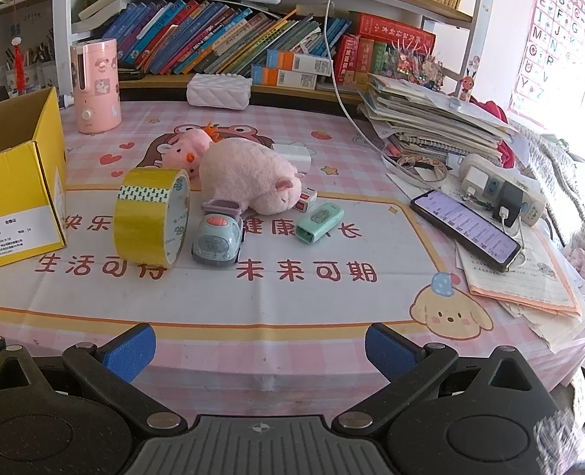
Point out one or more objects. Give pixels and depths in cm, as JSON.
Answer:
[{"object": "power strip", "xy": [490, 184], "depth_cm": 45.5}, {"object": "phone", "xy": [465, 229], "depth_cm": 37.7}]

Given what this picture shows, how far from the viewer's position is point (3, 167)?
0.588ft

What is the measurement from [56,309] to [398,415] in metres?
0.261

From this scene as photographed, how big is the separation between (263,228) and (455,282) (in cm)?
21.6

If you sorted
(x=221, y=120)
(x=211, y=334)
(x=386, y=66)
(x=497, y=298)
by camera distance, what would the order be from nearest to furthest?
1. (x=211, y=334)
2. (x=497, y=298)
3. (x=221, y=120)
4. (x=386, y=66)

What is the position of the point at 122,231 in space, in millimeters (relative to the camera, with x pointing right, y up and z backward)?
(-125, 5, -219)

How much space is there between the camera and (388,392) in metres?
0.066

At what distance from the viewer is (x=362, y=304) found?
27.8 centimetres

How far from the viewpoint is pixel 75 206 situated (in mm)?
309

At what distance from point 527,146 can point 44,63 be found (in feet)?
3.900

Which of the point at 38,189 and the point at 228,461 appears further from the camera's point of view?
the point at 38,189

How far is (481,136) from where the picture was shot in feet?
1.637

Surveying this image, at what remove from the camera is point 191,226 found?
1.038 ft

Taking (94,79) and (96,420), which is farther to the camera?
(94,79)

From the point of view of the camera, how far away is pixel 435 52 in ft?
2.652

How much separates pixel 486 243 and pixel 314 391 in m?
0.291

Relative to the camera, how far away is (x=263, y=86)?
25.57 inches

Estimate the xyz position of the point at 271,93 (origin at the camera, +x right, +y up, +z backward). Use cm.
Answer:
(-3.9, 31.2, -65.6)
